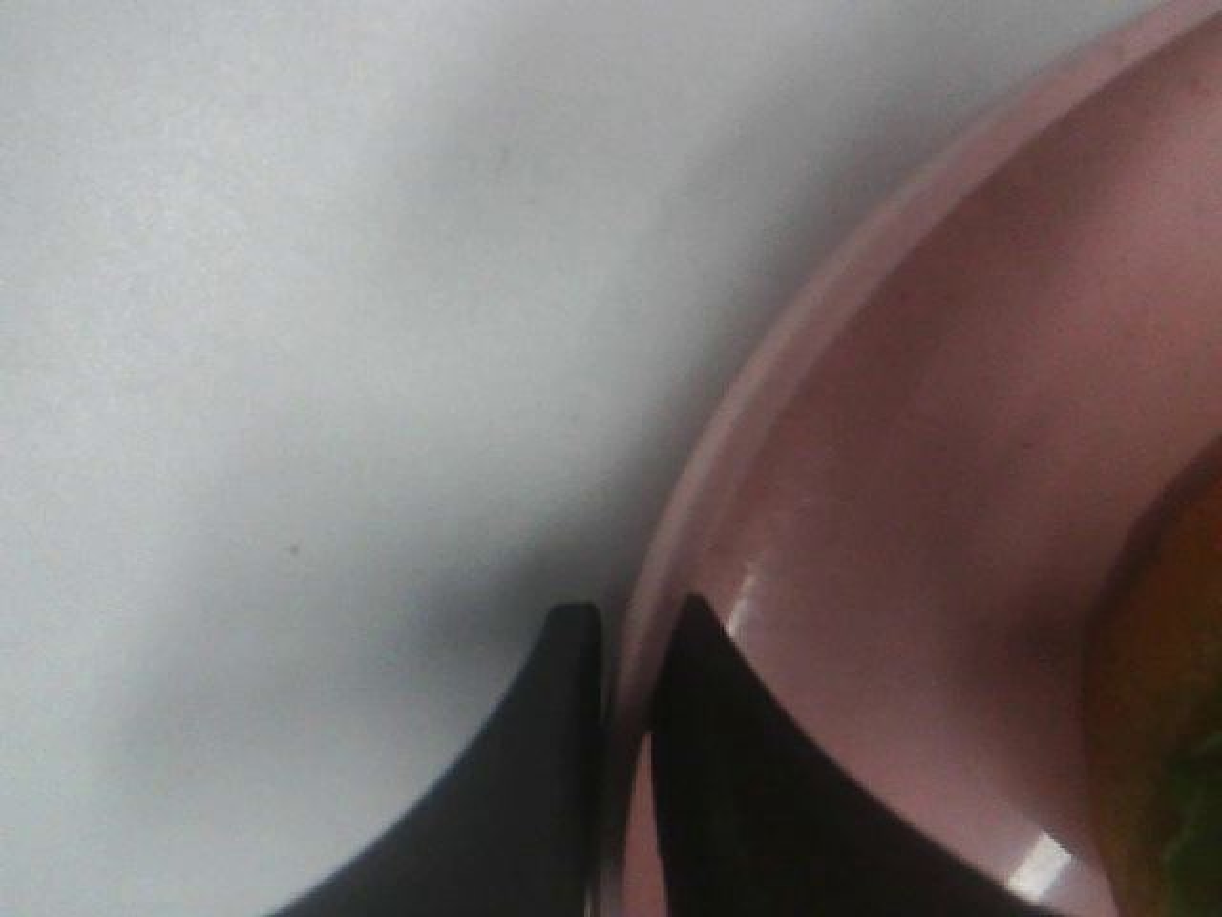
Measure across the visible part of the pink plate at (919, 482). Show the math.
Physical size ≈ 6.1 cm
Edge pixels: (743, 374), (1175, 471)
Size in the image = sqrt((1175 - 743)^2 + (471 - 374)^2) = 443 px
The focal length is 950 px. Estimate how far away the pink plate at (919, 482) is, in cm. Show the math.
Distance = focal length * physical size / size in the image = 950 * 6.1 / 443 = 13.1 cm
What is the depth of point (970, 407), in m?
0.12
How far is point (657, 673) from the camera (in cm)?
10.2
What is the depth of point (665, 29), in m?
0.11
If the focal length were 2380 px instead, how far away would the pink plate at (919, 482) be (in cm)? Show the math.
Distance = focal length * physical size / size in the image = 2380 * 6.1 / 443 = 32.8 cm
